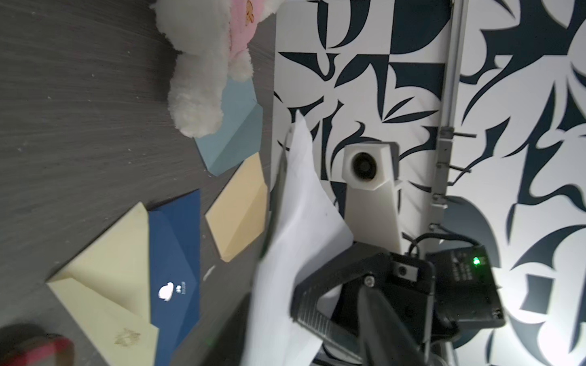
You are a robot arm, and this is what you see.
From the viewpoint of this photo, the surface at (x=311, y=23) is seventy centimetres away.
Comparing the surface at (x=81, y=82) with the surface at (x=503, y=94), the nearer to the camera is the surface at (x=81, y=82).
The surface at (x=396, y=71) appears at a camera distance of sixty-six centimetres.
